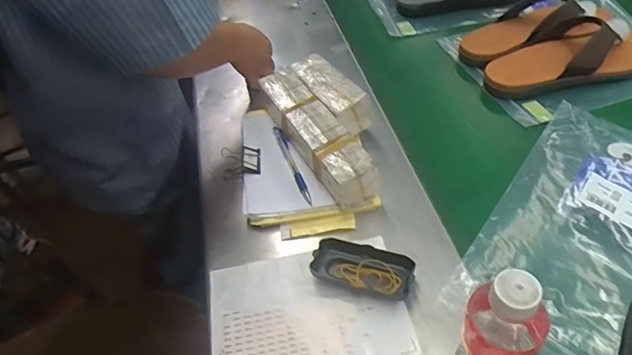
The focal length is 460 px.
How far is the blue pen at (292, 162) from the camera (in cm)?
64.2
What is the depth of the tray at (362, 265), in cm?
51.7
